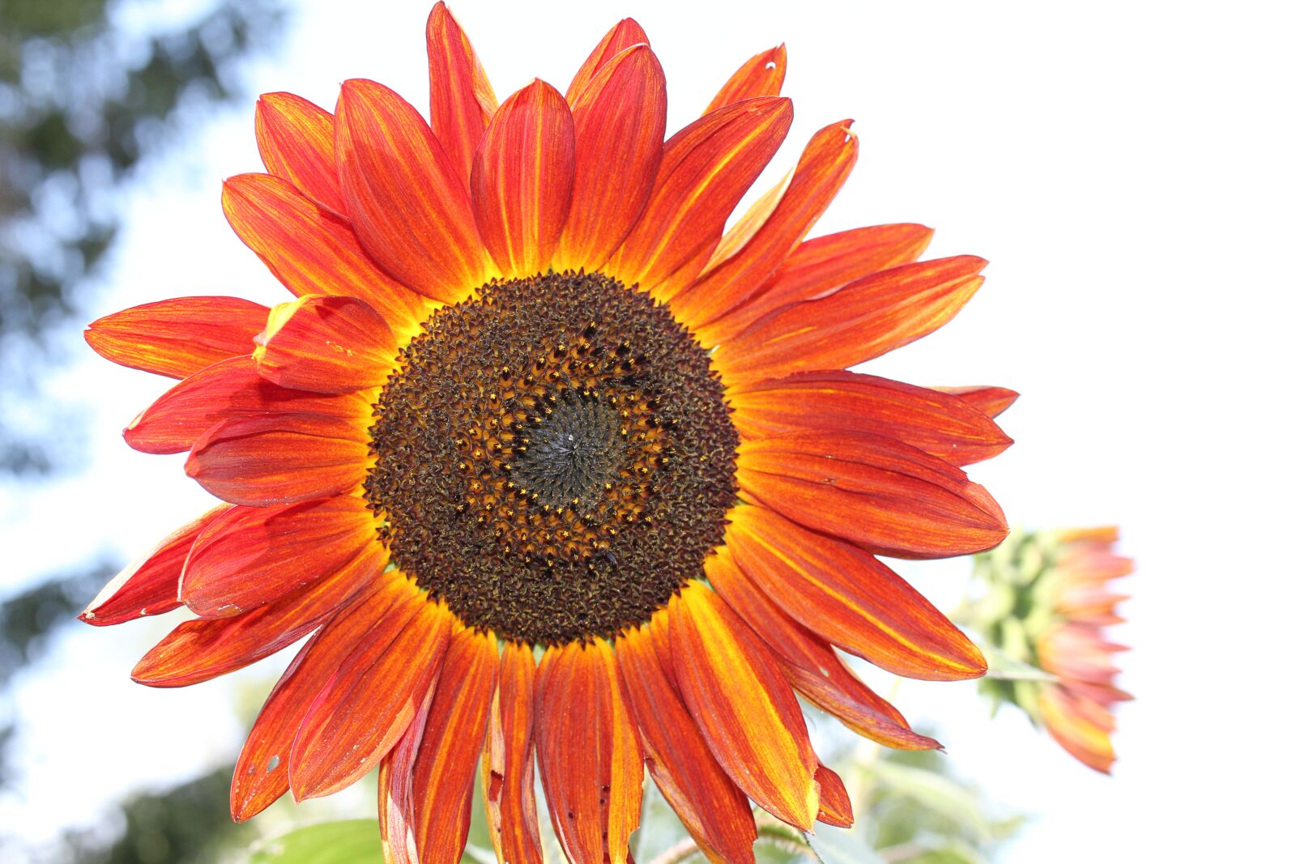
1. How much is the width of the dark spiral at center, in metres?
0.065
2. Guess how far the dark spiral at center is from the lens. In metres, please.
0.260
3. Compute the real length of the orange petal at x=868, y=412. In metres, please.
0.048
